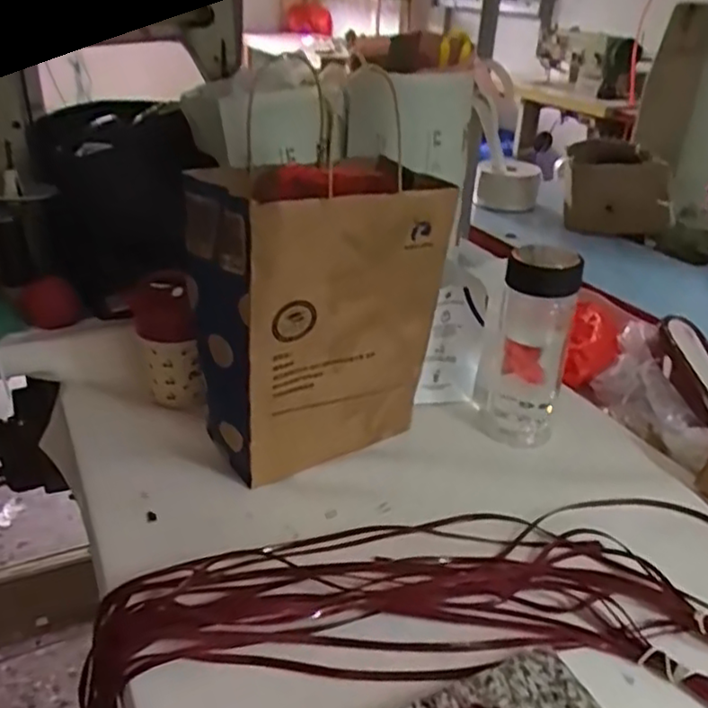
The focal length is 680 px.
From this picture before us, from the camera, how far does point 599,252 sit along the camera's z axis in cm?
135.5

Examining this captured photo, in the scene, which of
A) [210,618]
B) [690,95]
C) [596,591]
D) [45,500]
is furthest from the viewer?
[45,500]

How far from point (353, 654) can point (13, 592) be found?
859 mm

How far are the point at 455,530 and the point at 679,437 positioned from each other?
0.333 meters

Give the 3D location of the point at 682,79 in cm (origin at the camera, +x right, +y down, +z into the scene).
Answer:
(59.5, -49.7, 124.1)

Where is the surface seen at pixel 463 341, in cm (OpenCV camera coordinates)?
(13.8, -1.5, 86.5)

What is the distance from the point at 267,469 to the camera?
0.706m

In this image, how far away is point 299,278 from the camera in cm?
61.0

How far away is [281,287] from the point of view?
0.605m

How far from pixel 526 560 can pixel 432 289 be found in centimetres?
28.4

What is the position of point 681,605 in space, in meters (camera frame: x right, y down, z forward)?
(0.280, 0.215, 0.585)

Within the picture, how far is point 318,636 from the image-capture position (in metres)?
0.552

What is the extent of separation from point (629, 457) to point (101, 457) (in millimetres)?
590

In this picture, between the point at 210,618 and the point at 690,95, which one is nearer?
the point at 210,618

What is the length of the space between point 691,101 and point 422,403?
0.837 metres

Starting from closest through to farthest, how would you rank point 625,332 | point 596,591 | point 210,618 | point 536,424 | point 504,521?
1. point 210,618
2. point 596,591
3. point 504,521
4. point 536,424
5. point 625,332

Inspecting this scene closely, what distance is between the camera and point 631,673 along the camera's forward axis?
1.741 feet

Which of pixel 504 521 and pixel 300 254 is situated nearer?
pixel 300 254

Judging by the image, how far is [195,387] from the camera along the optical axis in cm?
83.2

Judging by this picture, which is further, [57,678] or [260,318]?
[57,678]

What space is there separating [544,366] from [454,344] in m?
0.131

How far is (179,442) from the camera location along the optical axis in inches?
30.26

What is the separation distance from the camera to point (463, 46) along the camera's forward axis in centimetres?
101.6
